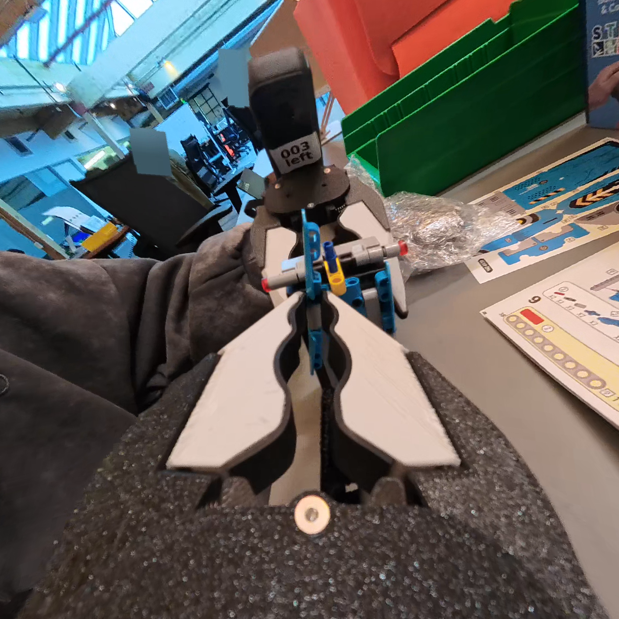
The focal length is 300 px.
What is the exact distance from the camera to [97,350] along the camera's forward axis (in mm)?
358

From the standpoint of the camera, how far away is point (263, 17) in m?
5.112

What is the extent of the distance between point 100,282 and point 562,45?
22.32 inches

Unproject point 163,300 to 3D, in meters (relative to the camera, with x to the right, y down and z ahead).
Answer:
(-0.201, -0.009, 0.416)

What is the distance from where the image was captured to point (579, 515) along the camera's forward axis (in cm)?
12.5

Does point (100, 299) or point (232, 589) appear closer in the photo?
point (232, 589)

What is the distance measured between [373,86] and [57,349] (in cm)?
59.4

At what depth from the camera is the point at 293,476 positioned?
0.210m

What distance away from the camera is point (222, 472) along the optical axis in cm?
6.1

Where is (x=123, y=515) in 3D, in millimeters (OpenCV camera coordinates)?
(-35, 39, 54)

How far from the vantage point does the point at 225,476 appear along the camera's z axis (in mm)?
60

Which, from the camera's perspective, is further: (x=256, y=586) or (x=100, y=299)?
(x=100, y=299)

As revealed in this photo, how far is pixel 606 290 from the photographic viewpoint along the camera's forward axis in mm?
187

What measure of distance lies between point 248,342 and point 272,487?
16.7 centimetres

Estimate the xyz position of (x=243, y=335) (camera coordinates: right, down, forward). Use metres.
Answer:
(-0.023, 0.010, 0.103)

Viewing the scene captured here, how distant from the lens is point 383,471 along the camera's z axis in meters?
0.063

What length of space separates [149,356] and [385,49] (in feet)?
1.855

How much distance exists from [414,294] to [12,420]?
1.243ft

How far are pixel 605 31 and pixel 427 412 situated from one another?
387mm

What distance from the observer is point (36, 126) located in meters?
5.293
